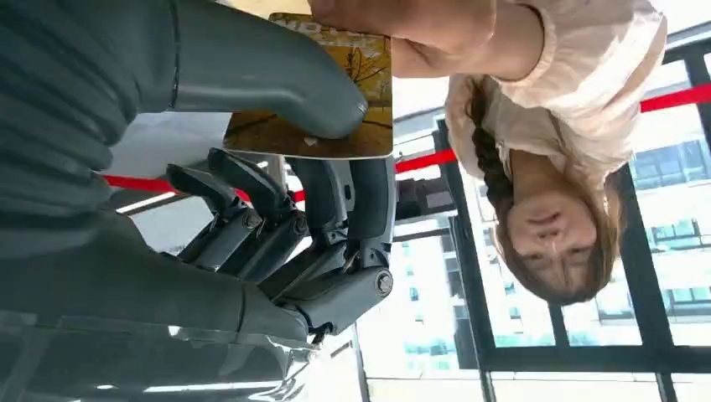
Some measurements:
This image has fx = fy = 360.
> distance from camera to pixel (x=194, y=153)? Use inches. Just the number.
143
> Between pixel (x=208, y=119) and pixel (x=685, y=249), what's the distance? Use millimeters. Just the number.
4023
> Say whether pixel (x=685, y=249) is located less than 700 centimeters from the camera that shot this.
Yes.
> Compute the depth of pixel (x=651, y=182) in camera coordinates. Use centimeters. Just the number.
290
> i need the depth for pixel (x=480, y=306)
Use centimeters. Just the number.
355
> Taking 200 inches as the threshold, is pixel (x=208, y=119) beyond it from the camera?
No.
